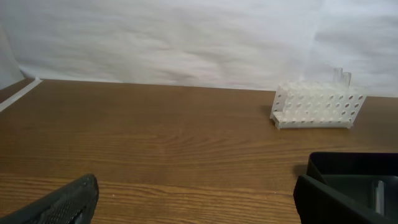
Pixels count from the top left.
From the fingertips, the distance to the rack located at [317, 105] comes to 43.5 centimeters.
